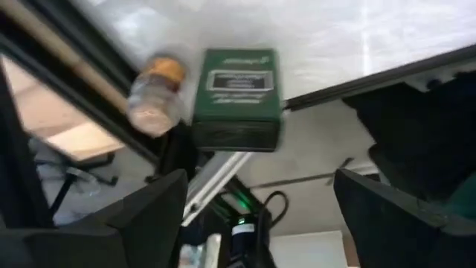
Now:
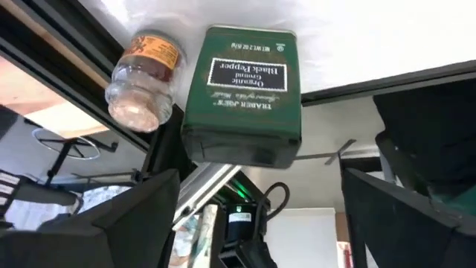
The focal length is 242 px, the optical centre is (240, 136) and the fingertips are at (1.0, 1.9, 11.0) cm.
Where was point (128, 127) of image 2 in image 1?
[144, 131]
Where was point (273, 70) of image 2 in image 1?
[259, 76]
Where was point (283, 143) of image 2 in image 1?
[270, 125]
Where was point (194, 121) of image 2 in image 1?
[200, 114]
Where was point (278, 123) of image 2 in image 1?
[265, 112]
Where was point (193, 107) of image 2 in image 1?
[199, 105]
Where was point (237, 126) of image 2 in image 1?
[233, 115]
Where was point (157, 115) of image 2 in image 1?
[169, 117]
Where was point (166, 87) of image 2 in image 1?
[175, 95]
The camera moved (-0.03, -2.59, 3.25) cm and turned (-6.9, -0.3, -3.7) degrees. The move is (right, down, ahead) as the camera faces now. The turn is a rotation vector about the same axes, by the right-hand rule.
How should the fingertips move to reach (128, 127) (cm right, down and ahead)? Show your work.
Same point in image 1: (144, 131)
Lens distortion: small
Without the rotation = (144, 131) rotated by (6.9, 0.3, 3.7) degrees = (146, 95)
Shift in y = 95 - 127 = -32 px
Pixels from centre = 95 - 136 = -41 px
Depth = (focal length * move down - pixels from centre * move ahead) / shift = (242 * (-2.59) - (-41) * 3.25) / (-32) = (-626.78 - (-133.25)) / (-32) = -493.53 / (-32) = 15.4 cm
Right of the camera = (x - centre x) * depth / focal length = (128 - 240) * 15.4 / 242 = -7.1 cm
Down from the camera = (y - centre y) * depth / focal length = (127 - 136) * 15.4 / 242 = -0.6 cm
From the fingertips = (right, down, depth) - fingertips = (-7.1, -0.6, 15.4) - (1.0, 1.9, 11.0) = (-8.1, -2.5, 4.4) cm
Is that point where the fingertips would close? no
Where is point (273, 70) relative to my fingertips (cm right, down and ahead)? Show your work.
Same point in image 1: (259, 76)
Lens distortion: small
Without the rotation = (259, 76) rotated by (6.9, 0.3, 3.7) degrees = (266, 45)
Shift in y = 45 - 70 = -25 px
Pixels from centre = 45 - 136 = -91 px
Depth = (focal length * move down - pixels from centre * move ahead) / shift = (242 * (-2.59) - (-91) * 3.25) / (-25) = (-626.78 - (-295.75)) / (-25) = -331.03 / (-25) = 13.2 cm
Right of the camera = (x - centre x) * depth / focal length = (273 - 240) * 13.2 / 242 = 1.8 cm
Down from the camera = (y - centre y) * depth / focal length = (70 - 136) * 13.2 / 242 = -3.6 cm
From the fingertips = (right, down, depth) - fingertips = (1.8, -3.6, 13.2) - (1.0, 1.9, 11.0) = (0.8, -5.5, 2.2) cm
Is that point where the fingertips would close? no
